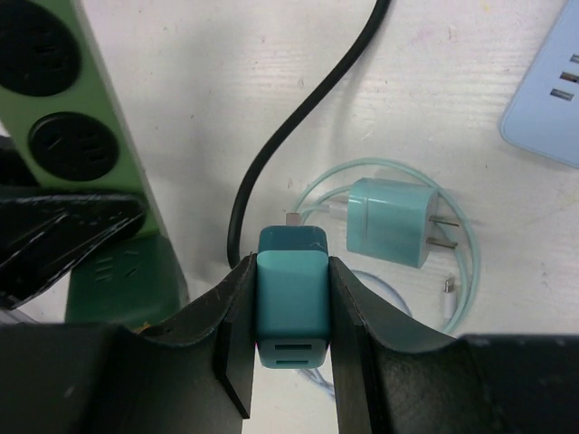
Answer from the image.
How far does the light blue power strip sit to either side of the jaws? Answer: right 10.0cm
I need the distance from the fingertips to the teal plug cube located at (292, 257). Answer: 1.8cm
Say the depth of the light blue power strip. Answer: 14.3cm
